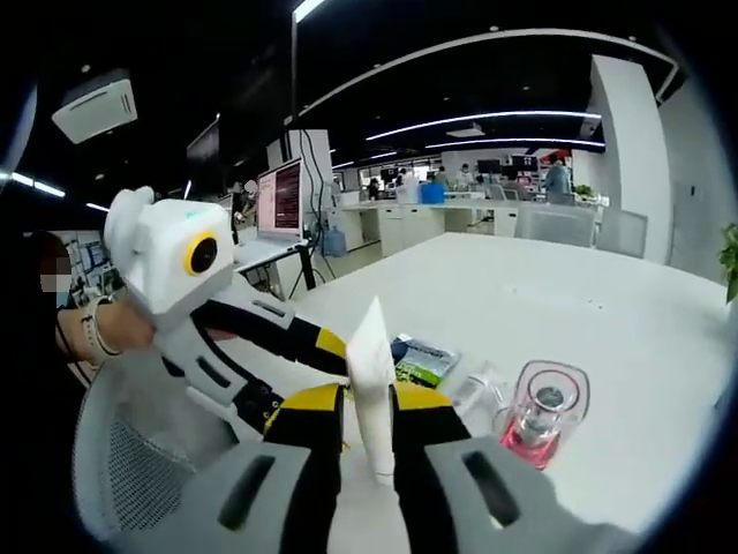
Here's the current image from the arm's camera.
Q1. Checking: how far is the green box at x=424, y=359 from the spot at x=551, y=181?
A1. Somewhere around 417.9 cm.

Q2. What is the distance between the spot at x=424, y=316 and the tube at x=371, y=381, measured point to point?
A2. Just about 36.6 cm.

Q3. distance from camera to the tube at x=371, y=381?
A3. That's 11.8 cm.

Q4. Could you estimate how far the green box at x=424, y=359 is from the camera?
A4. It's about 34.2 cm away.

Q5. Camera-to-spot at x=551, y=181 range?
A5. Maybe 285.2 cm.

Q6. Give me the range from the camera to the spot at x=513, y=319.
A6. 39.7 cm or so.

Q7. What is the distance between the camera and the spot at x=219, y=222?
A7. 12.1 cm or so.

